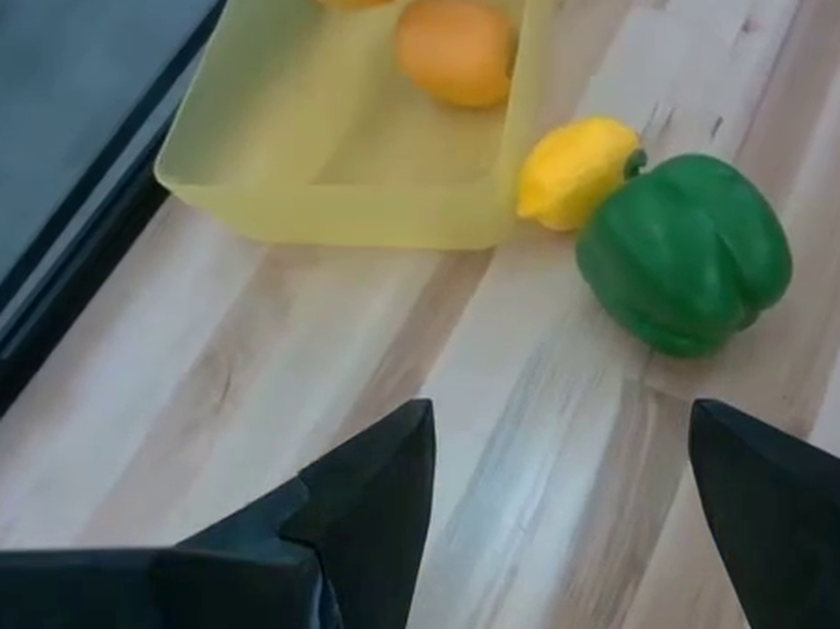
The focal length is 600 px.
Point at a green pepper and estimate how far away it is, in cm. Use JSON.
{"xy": [683, 258], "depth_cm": 23.4}
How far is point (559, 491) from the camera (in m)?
0.27
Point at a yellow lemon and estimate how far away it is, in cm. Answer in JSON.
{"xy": [581, 163], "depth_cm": 28.9}
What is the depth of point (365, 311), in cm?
33.0
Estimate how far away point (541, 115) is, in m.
0.36
